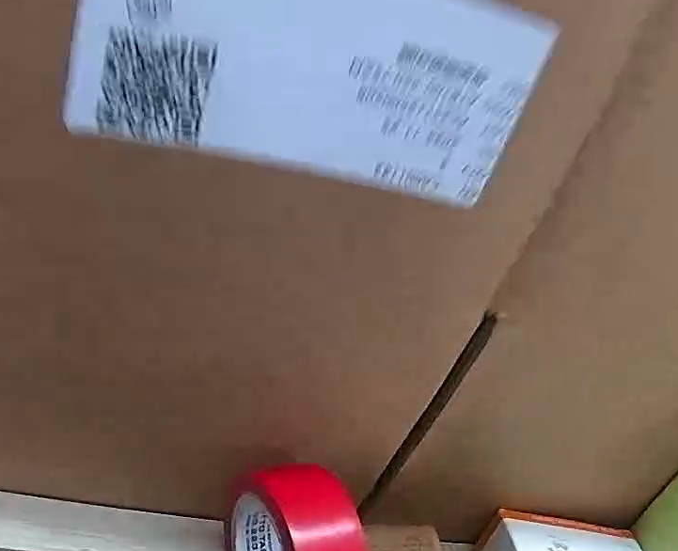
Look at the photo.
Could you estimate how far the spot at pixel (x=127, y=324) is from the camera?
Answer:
15.0 cm.
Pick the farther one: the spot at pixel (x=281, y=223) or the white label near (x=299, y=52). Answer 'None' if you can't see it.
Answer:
The spot at pixel (x=281, y=223).
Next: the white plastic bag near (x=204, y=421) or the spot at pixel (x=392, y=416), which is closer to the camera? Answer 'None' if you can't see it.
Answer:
None
